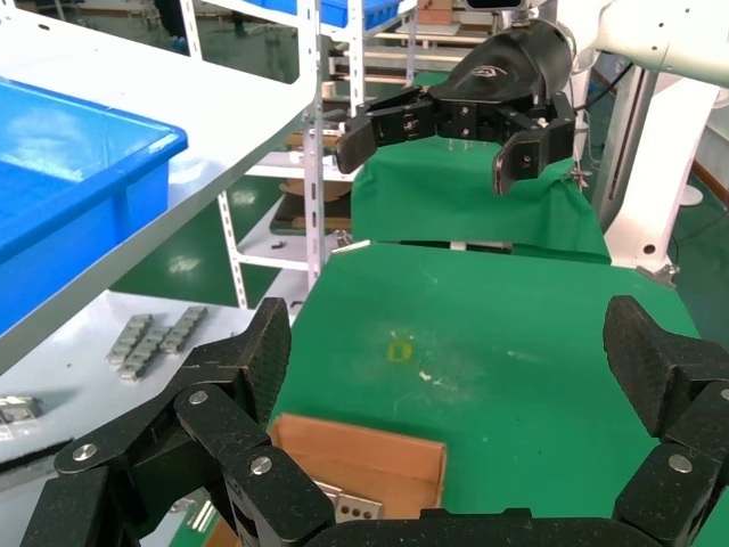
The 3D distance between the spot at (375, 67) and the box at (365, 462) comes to 2325 millimetres.
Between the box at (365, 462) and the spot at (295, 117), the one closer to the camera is the box at (365, 462).
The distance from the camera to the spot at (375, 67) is 2493 millimetres.
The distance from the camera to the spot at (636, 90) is 1568 millimetres.
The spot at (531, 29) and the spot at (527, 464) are 430 millimetres apart.
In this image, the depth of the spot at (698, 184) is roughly 3180 millimetres.
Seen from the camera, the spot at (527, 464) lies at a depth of 524 millimetres.
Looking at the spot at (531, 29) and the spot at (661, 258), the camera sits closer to the spot at (531, 29).
